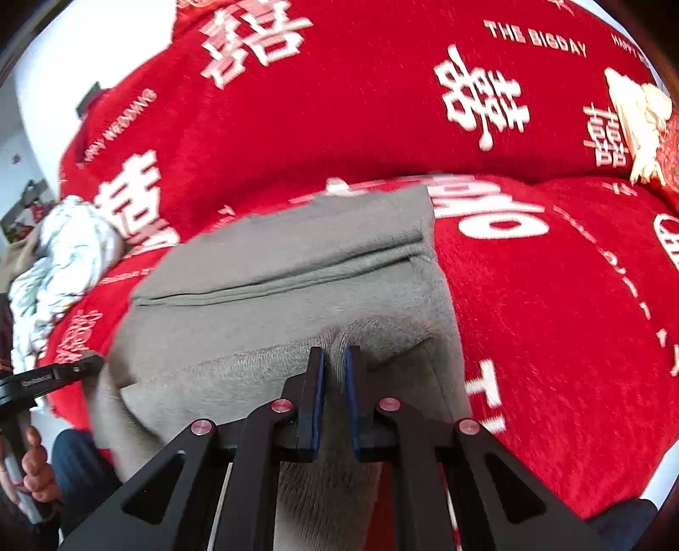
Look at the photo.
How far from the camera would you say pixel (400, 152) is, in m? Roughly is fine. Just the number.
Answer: 0.40
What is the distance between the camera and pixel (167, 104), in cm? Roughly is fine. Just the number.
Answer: 42
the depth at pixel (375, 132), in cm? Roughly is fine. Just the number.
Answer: 38
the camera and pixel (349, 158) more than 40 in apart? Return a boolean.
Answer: False
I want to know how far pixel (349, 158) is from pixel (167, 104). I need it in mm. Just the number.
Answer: 487
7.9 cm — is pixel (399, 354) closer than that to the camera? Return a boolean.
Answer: False
